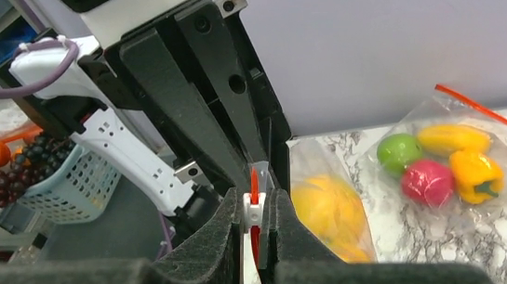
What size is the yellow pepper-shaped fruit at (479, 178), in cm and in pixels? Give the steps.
True span ≈ 8.2 cm
Endpoints: (470, 150), (486, 199)
Span in pixels = √((486 - 470)² + (199 - 150)²) = 52 px
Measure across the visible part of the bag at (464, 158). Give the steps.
True span ≈ 23.1 cm
Endpoints: (416, 107), (505, 202)
Span in pixels = √((505 - 416)² + (202 - 107)²) = 130 px
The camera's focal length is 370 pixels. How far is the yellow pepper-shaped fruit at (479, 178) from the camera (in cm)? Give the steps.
Distance = focal length · true span / span in pixels = 370 · 8.2 / 52 = 58.3 cm
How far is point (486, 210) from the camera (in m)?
0.58
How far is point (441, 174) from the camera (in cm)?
56.6
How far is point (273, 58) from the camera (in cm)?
72.5
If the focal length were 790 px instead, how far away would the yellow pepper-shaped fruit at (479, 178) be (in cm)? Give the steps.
Distance = focal length · true span / span in pixels = 790 · 8.2 / 52 = 124.6 cm
